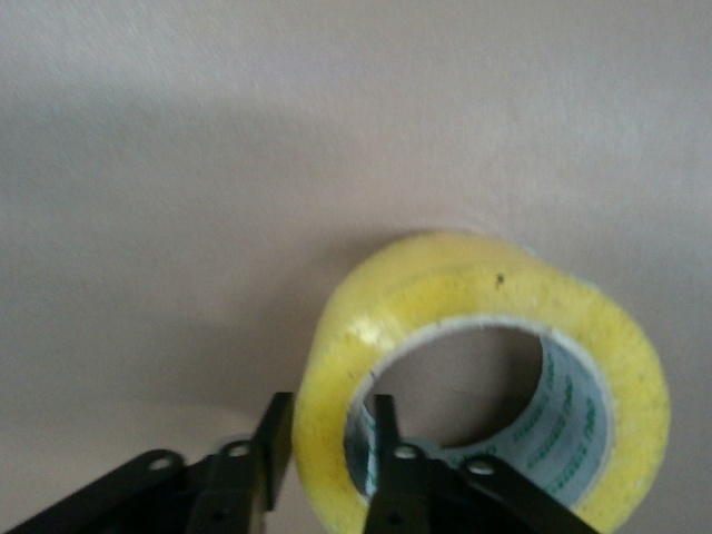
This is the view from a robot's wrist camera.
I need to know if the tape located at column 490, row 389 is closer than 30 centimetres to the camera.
Yep.

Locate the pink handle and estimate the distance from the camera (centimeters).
Can't see any pink handle.

